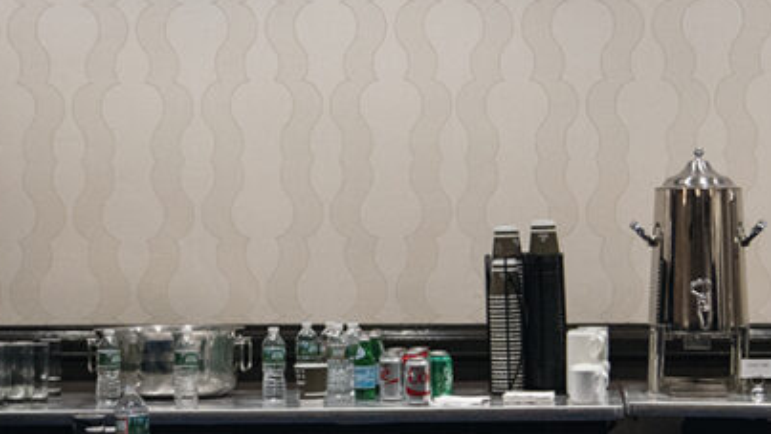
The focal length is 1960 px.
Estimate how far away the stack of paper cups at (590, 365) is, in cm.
496.9
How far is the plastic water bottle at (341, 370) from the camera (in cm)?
505.5
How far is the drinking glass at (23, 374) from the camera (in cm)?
508.6
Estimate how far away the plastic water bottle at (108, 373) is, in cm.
513.7
